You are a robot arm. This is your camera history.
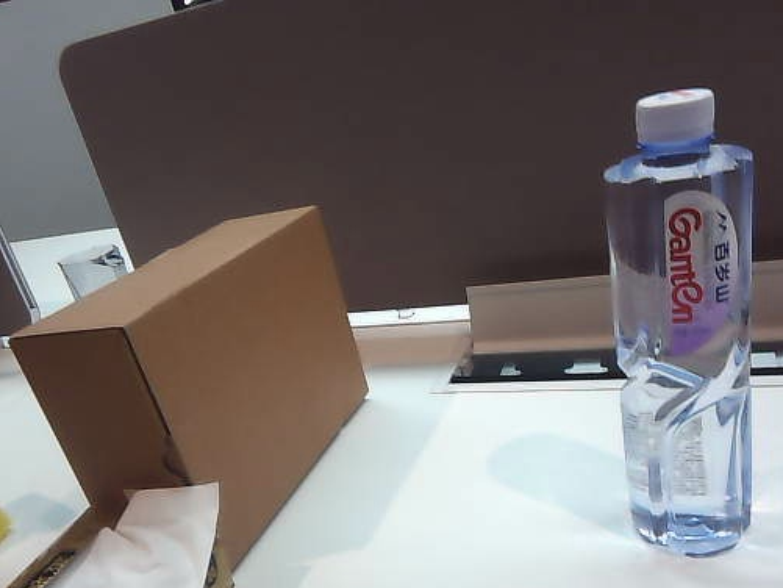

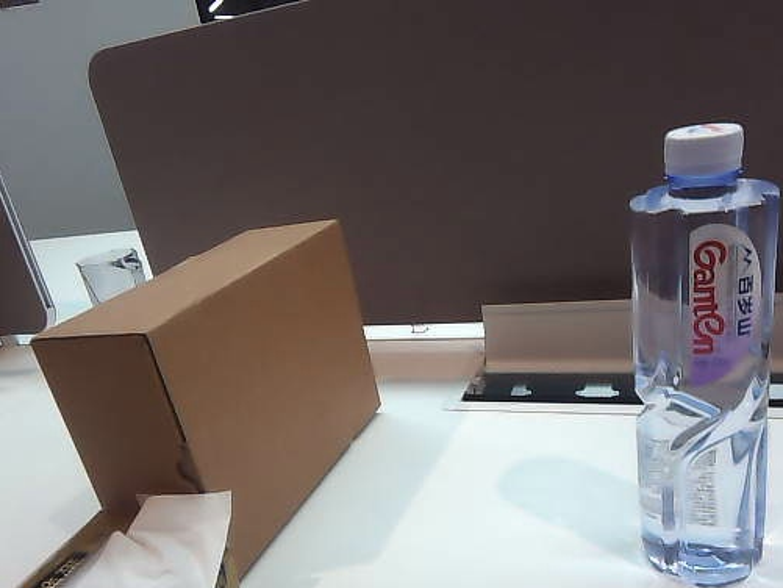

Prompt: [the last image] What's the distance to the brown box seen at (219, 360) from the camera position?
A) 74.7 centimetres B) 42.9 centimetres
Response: B

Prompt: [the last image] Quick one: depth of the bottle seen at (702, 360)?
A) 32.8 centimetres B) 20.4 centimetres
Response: A

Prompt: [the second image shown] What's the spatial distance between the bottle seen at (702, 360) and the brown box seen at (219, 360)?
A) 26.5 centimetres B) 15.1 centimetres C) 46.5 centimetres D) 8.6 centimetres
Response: A

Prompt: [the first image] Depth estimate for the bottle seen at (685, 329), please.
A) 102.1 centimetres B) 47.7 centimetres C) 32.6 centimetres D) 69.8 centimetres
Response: C

